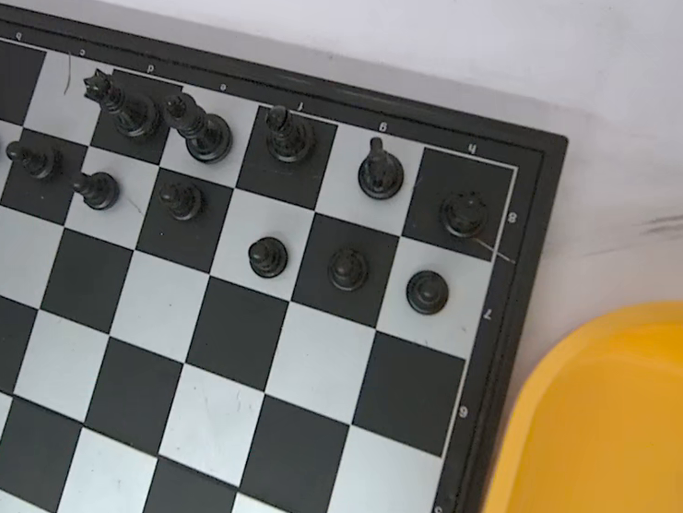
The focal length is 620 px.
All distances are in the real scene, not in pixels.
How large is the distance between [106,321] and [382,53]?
0.535 ft

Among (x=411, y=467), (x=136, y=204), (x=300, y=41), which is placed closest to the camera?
(x=411, y=467)

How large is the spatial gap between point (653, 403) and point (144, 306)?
0.202m

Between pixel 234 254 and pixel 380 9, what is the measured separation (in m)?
0.123

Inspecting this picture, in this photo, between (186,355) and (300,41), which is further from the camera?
(300,41)

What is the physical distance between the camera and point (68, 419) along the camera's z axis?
0.254 metres

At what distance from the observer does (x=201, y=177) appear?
25.8 centimetres

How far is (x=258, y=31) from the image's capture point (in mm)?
283

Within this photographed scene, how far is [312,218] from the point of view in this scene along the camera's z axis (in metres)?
0.251

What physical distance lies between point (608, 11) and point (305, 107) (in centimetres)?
13.2

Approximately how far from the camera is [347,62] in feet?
0.909

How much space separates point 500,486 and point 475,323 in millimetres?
64

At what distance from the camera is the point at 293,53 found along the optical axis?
280mm

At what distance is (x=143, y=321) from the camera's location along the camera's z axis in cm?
25.4

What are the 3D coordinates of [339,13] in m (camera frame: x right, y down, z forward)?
(-0.003, -0.105, 0.280)

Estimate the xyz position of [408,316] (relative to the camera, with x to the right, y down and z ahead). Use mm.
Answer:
(24, 21, 244)

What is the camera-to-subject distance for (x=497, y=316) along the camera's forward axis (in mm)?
241

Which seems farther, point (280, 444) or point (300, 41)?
point (300, 41)

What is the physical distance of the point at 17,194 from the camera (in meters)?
0.266

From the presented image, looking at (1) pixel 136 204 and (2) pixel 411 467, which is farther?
(1) pixel 136 204

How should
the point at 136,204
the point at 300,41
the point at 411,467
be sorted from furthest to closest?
the point at 300,41
the point at 136,204
the point at 411,467

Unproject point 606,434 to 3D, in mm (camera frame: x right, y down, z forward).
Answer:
(97, 62, 248)

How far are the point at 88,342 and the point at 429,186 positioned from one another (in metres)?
0.155
